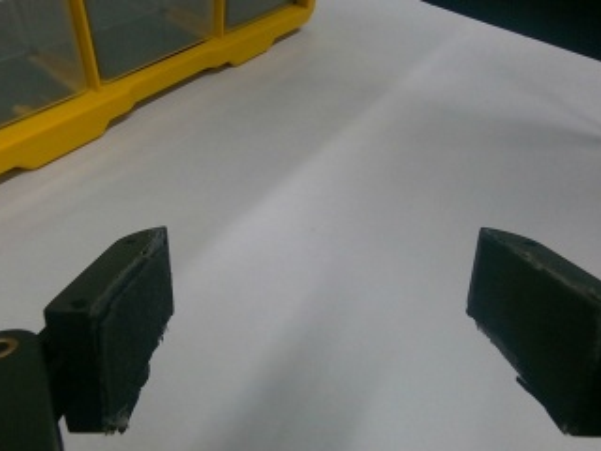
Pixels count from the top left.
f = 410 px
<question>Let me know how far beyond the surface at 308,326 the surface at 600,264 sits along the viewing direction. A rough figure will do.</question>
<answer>7 cm</answer>
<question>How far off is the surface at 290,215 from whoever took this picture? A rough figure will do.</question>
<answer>25 cm</answer>
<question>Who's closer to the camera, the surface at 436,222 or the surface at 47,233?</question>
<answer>The surface at 47,233</answer>
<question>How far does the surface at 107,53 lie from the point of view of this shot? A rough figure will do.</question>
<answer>26 cm</answer>
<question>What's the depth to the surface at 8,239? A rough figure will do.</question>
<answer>21 cm</answer>
